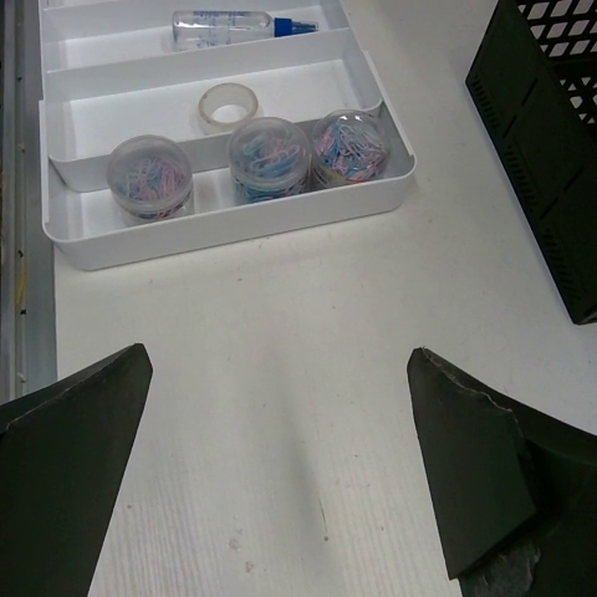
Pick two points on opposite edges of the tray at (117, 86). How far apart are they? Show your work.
Real span: about 26.8 cm
Opposite edges: (41, 138), (396, 122)
Span in pixels = sqrt((396 - 41)^2 + (138 - 122)^2) = 355 px
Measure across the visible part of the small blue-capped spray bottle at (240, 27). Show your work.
Real span: about 12.9 cm
Opposite edges: (173, 31), (314, 23)
Span in pixels = sqrt((314 - 173)^2 + (31 - 23)^2) = 141 px
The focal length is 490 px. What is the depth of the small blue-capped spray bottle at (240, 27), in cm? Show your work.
Depth = focal length * real span / span in pixels = 490 * 12.9 / 141 = 44.8 cm
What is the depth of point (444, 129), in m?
0.430
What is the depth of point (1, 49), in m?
0.477
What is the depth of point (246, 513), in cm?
29.7
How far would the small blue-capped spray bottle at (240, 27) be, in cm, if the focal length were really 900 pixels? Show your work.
Depth = focal length * real span / span in pixels = 900 * 12.9 / 141 = 82.3 cm
